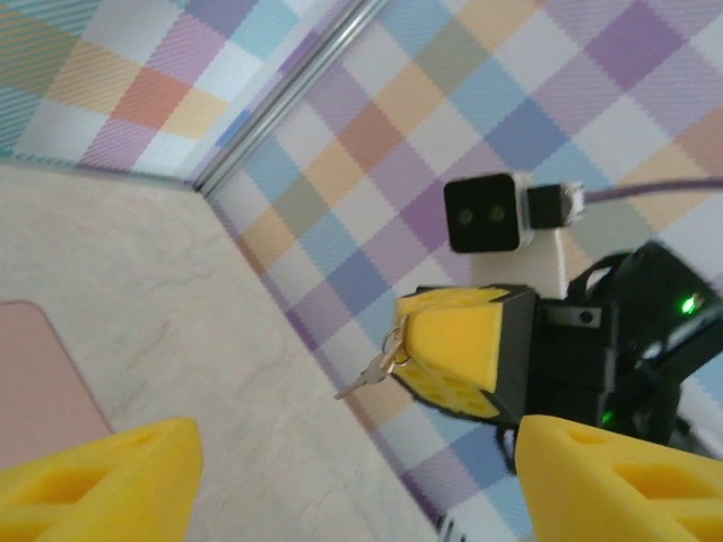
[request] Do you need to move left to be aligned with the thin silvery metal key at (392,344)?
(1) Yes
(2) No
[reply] 2
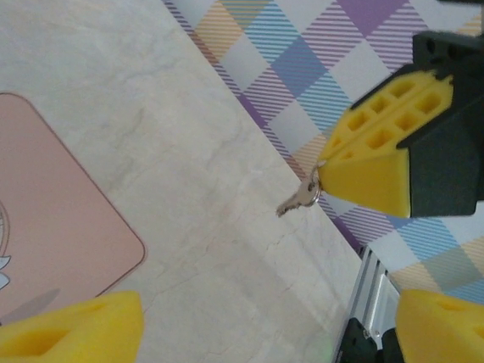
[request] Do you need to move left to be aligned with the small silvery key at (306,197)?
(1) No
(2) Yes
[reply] 1
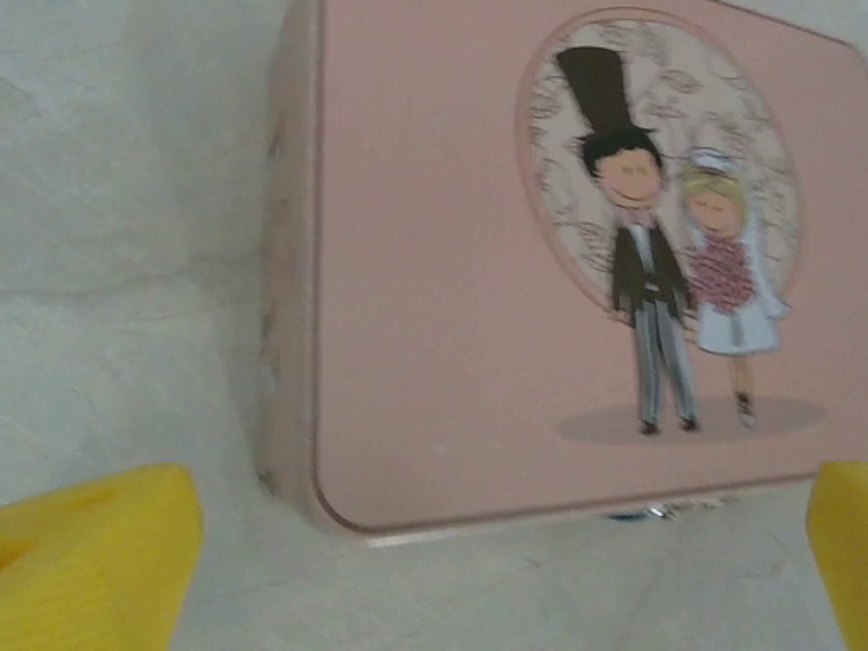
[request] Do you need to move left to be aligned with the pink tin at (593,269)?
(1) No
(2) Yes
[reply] 1
